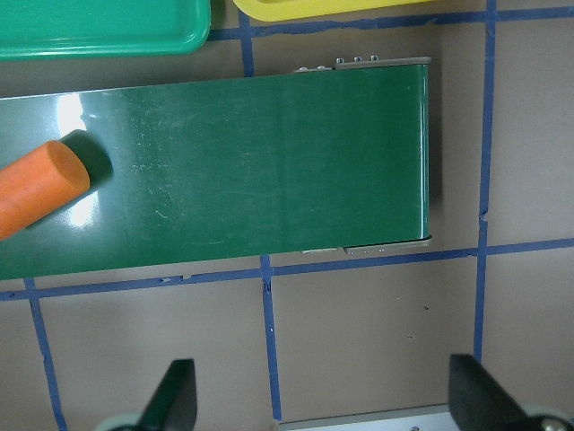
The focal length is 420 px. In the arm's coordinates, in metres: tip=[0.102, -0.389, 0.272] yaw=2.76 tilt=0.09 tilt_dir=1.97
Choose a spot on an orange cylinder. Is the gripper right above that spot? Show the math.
Orange cylinder: pixel (48, 177)
Spot straight below the gripper: (288, 240)
Offset right in the image ≈ -0.186 m
Offset up in the image ≈ 0.062 m
Image right, in the arm's axes = (cos(yaw), sin(yaw)) = (cos(2.76), sin(2.76)) = (-0.928, 0.372)
Image up, in the arm's axes = (-sin(yaw), cos(yaw)) = (-0.372, -0.928)
Move = offset right × image right + offset up × image up = -0.186 × (-0.928, 0.372) + 0.062 × (-0.372, -0.928) = (0.150, -0.127) m
Target = tip + move = (0.102, -0.389) + (0.150, -0.127) = (0.252, -0.516) m
Length of the move = √(0.150² + (-0.127)²) = 0.197 m
Lined up (within 0.02 m)? 0.197 ≥ 0.02, so no
